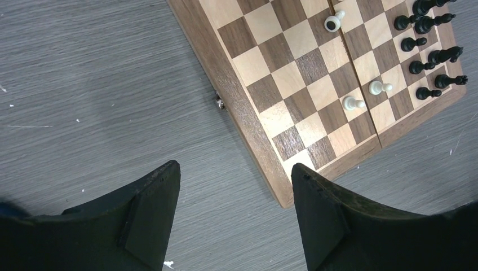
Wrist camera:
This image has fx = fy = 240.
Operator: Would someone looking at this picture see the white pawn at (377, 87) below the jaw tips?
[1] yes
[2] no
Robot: 2
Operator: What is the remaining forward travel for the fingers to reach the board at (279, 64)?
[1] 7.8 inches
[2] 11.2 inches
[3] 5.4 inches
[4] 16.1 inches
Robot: 3
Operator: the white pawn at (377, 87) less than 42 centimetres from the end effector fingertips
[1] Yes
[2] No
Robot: 1
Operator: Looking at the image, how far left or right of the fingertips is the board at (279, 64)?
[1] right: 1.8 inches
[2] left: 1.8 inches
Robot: 1
